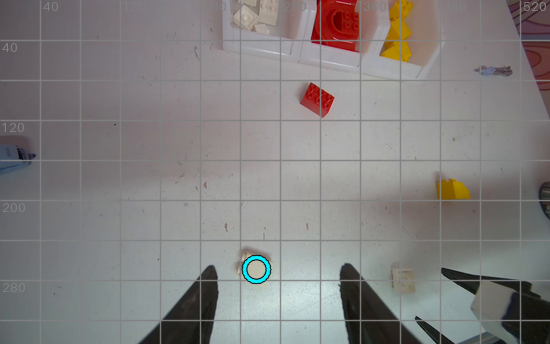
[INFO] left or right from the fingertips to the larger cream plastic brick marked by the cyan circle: left
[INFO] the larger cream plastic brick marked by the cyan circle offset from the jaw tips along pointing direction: 11 cm
